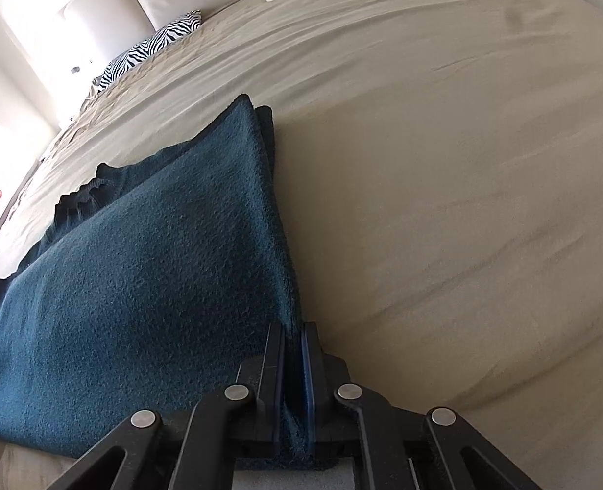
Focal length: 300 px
Operator: From the camera, how far is the surface at (380, 38) (inches)?
Robot: 10.9
Operator: Is the surface at (235, 198) farther from the camera than the surface at (276, 306), or is it the other way around?
Robot: surface at (235, 198)
Operator: How long would a straight line from the surface at (47, 343) to the surface at (238, 137) be (inches)?
Robot: 9.1
Operator: Where along the depth axis is the surface at (543, 291), counting from the camera (inches)?
Robot: 3.8
